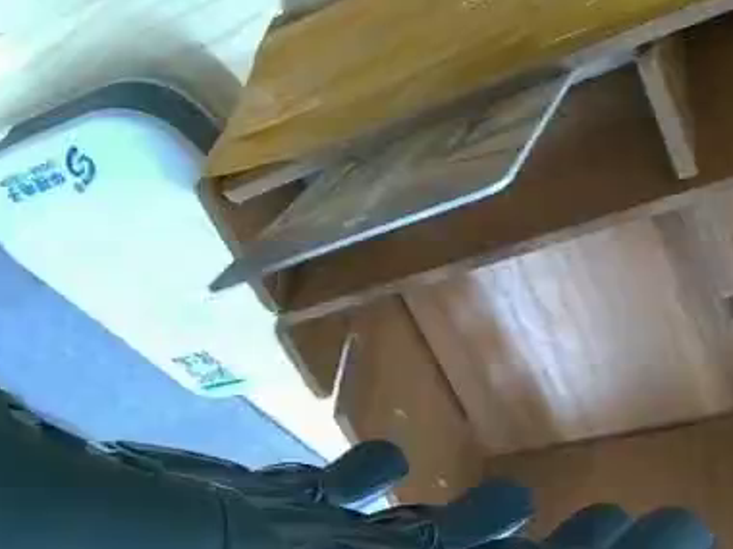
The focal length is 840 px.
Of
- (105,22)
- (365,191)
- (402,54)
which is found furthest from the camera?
(105,22)

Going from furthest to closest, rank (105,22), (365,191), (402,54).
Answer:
(105,22) > (402,54) > (365,191)

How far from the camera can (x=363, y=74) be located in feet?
0.600

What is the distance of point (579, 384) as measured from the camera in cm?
23.2

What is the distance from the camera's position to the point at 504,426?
0.824 ft

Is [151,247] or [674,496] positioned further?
[151,247]

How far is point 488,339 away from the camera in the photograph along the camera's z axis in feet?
0.776

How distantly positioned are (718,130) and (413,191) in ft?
0.211

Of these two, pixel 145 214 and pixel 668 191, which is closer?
pixel 668 191

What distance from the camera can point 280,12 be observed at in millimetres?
232

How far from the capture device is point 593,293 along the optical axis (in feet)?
0.705

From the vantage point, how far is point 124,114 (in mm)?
244

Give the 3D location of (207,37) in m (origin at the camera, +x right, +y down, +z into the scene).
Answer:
(-0.043, -0.066, 0.243)

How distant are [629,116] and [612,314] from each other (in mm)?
67

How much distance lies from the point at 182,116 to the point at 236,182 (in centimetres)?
7.0

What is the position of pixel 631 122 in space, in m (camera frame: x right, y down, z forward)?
(0.054, -0.031, 0.165)

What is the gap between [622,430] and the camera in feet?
0.769

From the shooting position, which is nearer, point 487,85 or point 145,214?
point 487,85

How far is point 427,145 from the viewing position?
0.148m

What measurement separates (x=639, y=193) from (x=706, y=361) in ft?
0.268

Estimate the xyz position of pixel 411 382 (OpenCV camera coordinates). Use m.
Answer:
(0.014, 0.031, 0.237)

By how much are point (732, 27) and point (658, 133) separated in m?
0.031

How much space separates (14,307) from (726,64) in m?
1.932
